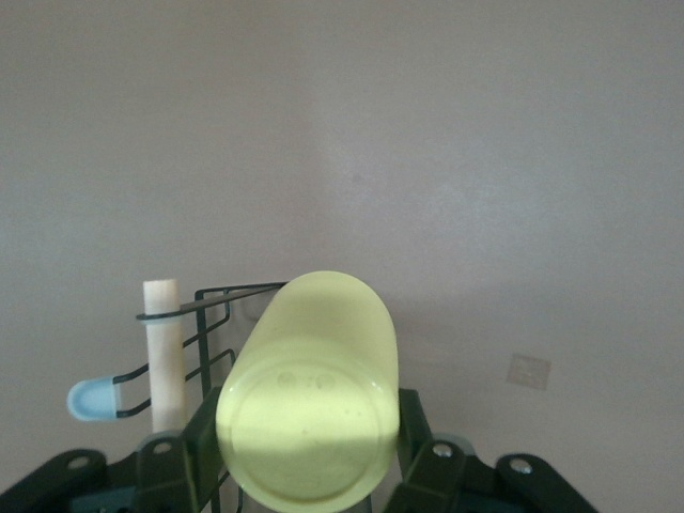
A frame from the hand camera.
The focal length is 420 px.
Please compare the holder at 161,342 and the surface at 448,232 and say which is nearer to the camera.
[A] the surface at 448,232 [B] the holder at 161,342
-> B
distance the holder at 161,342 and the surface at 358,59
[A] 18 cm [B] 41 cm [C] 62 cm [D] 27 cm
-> D
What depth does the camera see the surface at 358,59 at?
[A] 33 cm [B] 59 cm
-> A
